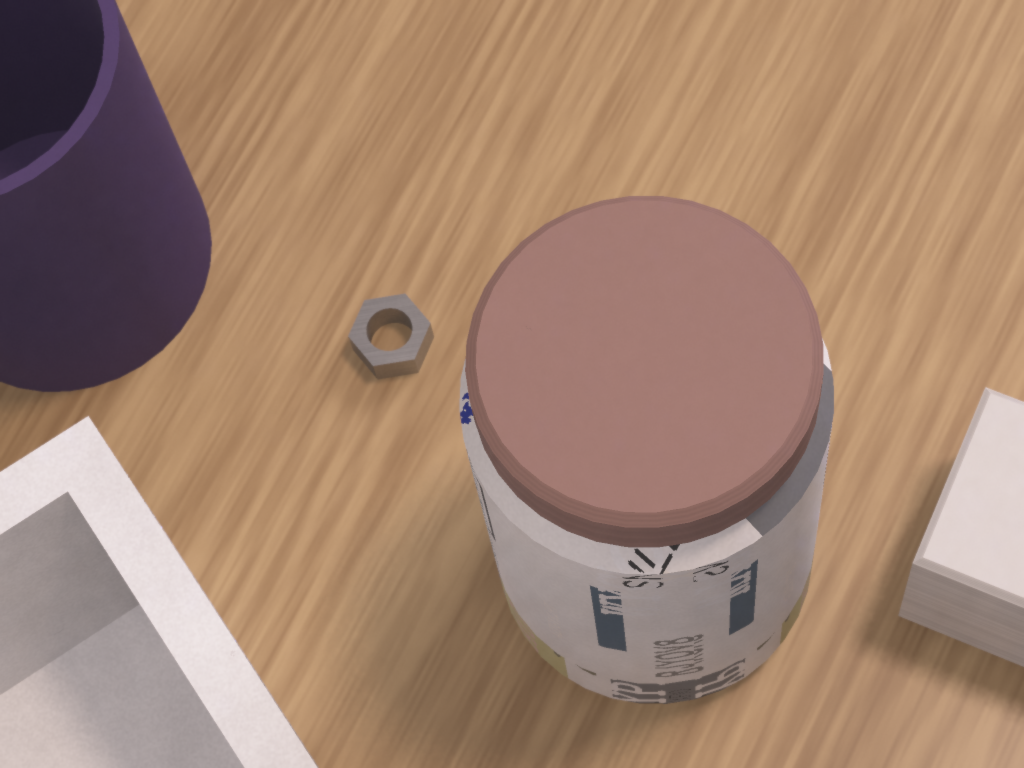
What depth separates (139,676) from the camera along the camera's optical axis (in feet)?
1.715

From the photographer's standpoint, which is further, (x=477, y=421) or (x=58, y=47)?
(x=58, y=47)

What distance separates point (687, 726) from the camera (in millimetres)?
513

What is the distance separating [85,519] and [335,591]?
7.2cm

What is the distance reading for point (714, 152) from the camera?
0.561 metres

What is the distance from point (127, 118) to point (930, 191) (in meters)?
0.185

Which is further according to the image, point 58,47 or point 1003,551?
point 58,47

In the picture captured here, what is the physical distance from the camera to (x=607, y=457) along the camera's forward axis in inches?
16.17

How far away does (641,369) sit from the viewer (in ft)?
1.365

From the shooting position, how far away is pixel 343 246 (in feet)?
1.836

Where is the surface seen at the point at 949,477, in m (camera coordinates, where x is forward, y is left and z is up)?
(0.488, -0.087, -0.019)

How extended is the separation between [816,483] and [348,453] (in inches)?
5.48

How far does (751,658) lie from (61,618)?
0.143 metres

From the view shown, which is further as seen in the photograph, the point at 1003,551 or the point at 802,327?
the point at 1003,551

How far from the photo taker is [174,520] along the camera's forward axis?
1.766ft

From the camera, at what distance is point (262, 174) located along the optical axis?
568 millimetres

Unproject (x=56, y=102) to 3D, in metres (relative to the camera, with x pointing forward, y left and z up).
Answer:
(0.558, 0.104, 0.064)
